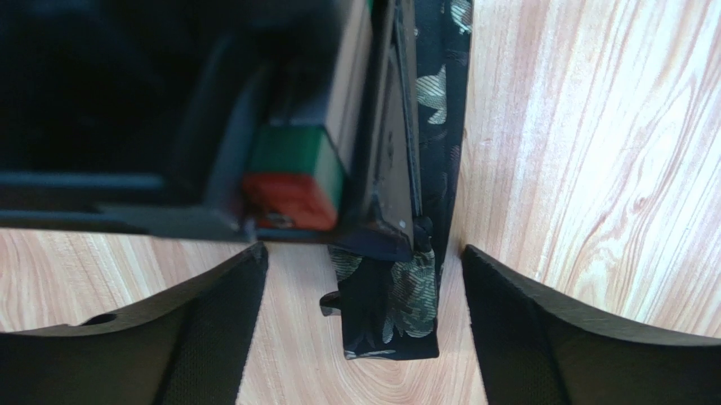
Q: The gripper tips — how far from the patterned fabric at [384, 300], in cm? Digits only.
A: 3.5
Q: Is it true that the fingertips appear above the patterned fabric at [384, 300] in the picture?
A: yes
